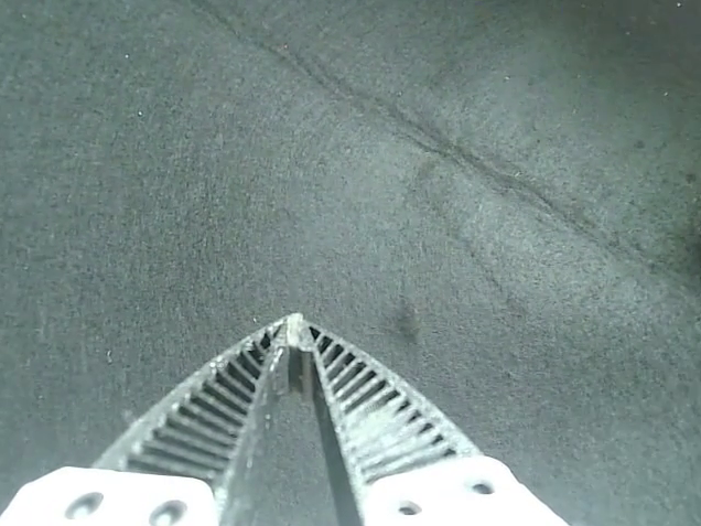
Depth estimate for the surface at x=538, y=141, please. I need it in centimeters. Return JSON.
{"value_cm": 26.9}

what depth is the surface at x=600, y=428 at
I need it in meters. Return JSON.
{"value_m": 0.199}

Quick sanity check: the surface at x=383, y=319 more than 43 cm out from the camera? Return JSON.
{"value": false}

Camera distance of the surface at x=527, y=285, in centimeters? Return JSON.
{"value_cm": 22.9}

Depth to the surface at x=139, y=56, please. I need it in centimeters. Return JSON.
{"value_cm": 31.4}

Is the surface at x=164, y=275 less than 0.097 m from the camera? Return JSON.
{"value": false}

